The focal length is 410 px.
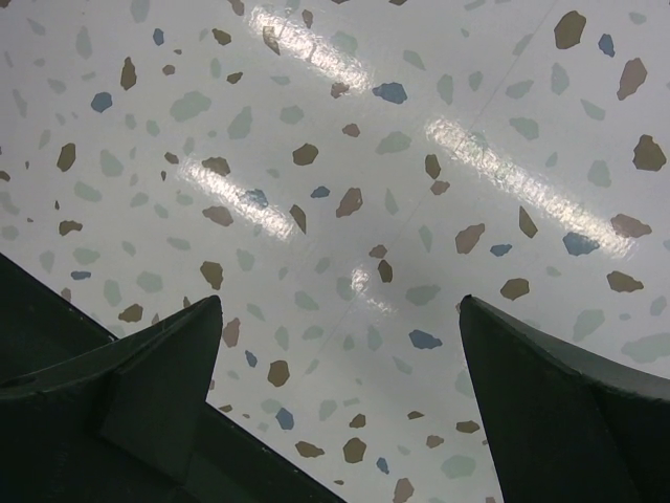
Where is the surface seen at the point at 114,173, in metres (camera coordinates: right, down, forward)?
(-0.151, -0.056, 0.270)

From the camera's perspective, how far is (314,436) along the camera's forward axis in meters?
0.27

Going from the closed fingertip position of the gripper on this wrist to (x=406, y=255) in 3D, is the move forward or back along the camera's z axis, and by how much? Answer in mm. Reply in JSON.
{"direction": "forward", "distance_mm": 95}

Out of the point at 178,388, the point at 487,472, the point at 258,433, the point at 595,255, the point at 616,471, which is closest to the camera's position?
the point at 616,471

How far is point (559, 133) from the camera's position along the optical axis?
220 mm

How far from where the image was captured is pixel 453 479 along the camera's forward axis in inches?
10.18

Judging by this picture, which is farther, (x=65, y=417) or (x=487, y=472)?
(x=487, y=472)

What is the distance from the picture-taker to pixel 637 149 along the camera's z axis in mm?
215

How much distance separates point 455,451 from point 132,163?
0.28 m

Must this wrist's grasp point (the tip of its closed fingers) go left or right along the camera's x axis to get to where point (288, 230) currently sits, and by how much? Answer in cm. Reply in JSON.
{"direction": "left", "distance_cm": 3.2}

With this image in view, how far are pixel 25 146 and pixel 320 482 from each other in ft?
1.00

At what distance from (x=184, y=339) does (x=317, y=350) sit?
0.508ft

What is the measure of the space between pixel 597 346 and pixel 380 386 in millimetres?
128

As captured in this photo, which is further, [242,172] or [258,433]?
[258,433]

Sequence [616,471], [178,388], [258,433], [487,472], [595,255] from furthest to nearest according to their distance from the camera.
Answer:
[258,433], [487,472], [595,255], [178,388], [616,471]

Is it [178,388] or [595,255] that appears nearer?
[178,388]

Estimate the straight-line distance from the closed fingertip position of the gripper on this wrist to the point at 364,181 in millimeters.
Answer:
113

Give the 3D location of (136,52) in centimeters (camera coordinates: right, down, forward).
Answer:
(-13.0, -12.8, 25.5)

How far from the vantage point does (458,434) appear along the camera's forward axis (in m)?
0.25

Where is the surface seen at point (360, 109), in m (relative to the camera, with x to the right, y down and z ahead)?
(0.010, -0.085, 0.237)

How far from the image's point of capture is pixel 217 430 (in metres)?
0.28

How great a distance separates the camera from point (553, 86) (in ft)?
0.71

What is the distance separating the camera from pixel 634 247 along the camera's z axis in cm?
22.2

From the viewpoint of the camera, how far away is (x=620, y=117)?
0.21m

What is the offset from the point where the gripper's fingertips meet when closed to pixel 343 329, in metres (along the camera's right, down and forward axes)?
(0.002, 0.027, 0.108)

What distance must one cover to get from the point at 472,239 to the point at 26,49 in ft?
1.02
